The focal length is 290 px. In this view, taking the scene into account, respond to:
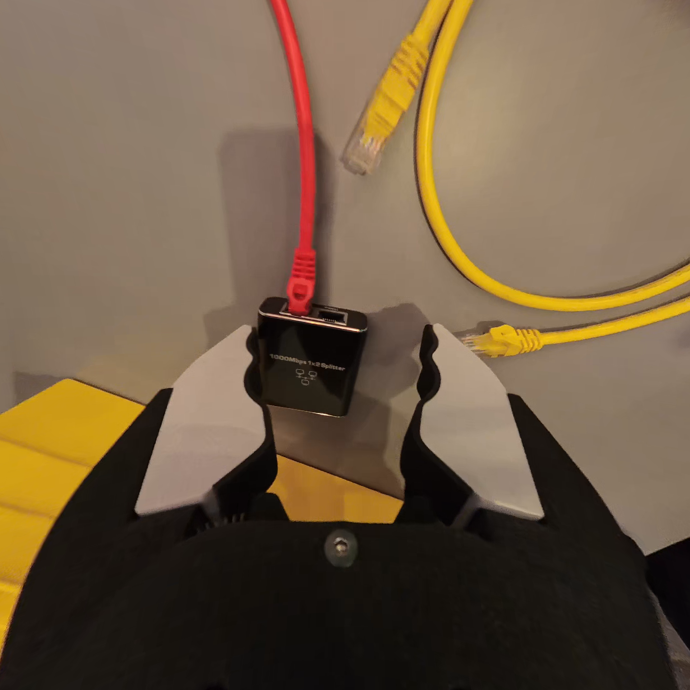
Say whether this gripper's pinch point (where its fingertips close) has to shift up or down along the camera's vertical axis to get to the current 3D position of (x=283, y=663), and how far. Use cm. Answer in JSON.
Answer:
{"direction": "down", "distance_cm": 5.0}

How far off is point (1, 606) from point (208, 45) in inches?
10.48

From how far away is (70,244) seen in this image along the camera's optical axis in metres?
0.143

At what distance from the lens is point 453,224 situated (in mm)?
128

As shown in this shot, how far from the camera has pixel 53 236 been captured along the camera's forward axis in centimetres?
14.1

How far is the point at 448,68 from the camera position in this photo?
0.102 m

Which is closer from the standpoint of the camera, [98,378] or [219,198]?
[219,198]

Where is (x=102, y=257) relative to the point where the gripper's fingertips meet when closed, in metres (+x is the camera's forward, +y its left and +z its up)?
(0.001, 0.120, 0.035)

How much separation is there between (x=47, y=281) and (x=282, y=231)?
132mm

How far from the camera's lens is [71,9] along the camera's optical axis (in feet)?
0.330

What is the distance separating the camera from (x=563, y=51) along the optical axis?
0.099 metres

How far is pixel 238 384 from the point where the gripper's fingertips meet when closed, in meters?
0.066

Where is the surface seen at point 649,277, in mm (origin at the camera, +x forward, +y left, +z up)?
(134, -141, 31)

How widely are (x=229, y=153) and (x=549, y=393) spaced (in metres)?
0.207

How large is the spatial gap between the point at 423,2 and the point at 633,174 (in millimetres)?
101

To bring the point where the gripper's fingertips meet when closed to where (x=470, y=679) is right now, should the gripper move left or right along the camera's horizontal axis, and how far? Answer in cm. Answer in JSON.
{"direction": "right", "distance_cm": 1.7}

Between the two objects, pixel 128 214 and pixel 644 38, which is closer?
pixel 644 38

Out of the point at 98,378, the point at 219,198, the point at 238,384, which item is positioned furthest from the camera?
the point at 98,378

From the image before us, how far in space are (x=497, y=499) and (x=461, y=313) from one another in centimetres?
10.5

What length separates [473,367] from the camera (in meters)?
0.099

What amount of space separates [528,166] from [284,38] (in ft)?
0.328

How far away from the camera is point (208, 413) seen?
79mm

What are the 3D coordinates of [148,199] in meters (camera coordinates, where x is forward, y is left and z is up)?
(0.131, 0.089, 0.065)

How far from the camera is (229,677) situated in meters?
0.037

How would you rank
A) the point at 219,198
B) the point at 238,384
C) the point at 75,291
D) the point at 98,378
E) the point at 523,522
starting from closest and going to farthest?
the point at 523,522 < the point at 238,384 < the point at 219,198 < the point at 75,291 < the point at 98,378

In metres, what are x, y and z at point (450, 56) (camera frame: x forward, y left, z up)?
(0.097, -0.035, 0.097)

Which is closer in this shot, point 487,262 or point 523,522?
point 523,522
